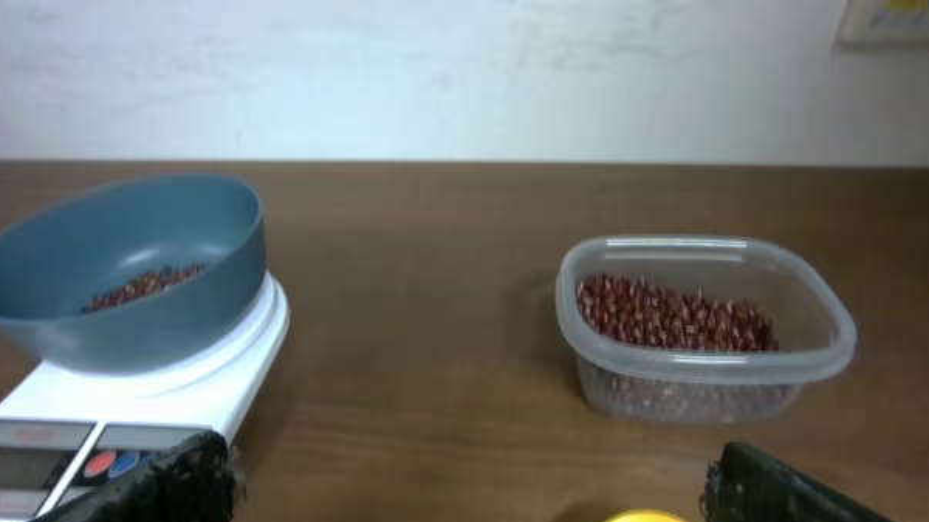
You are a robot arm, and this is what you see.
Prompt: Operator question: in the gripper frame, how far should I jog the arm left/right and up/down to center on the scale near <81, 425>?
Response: left by 23.9 centimeters; down by 13.4 centimeters

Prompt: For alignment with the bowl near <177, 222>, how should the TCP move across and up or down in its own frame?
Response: left by 23.8 centimeters; down by 5.2 centimeters

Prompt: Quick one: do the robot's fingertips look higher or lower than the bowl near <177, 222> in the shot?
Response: lower

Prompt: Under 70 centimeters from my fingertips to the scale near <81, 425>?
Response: yes

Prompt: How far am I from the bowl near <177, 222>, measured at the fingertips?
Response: 38.7 centimeters

